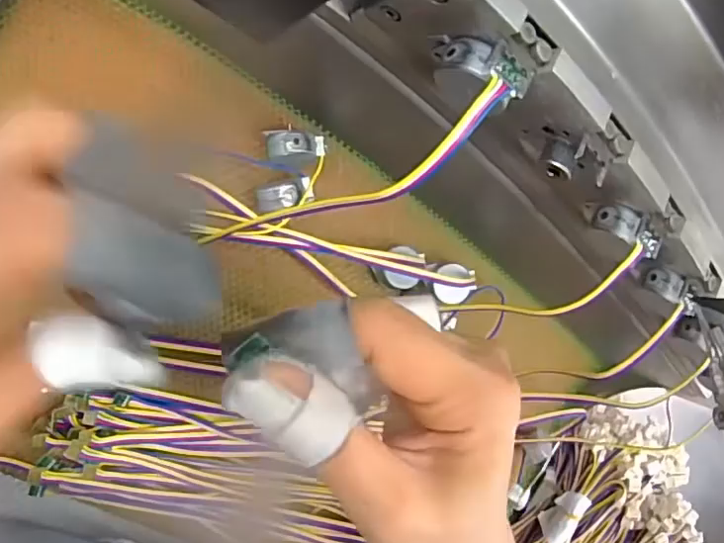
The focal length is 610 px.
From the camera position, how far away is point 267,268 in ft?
1.068

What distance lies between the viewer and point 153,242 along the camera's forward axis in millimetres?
110

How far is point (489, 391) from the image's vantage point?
154 millimetres

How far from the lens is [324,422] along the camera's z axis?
0.479 ft

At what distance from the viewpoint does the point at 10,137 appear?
117 mm

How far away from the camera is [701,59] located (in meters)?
0.179

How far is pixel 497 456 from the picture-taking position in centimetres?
16.3

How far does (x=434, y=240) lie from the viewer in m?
0.362

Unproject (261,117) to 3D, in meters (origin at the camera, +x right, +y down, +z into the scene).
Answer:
(-0.049, -0.079, 0.297)

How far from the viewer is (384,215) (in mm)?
348
